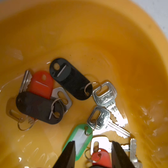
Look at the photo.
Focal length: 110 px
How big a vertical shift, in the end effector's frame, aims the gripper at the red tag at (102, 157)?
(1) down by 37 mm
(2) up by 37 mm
1
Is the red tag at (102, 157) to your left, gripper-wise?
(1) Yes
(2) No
2
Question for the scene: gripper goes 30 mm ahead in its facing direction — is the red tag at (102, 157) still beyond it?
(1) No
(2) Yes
1
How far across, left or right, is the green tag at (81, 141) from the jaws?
Left by 12 mm.
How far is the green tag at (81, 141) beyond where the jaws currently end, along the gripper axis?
20 mm.
